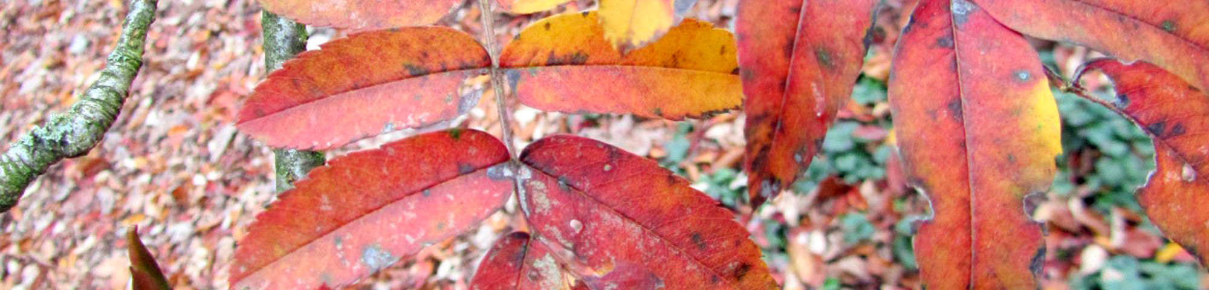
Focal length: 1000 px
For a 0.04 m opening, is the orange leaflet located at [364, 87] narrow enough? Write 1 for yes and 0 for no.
1

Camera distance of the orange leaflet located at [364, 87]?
~0.225 m

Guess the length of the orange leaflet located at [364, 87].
~0.058 m

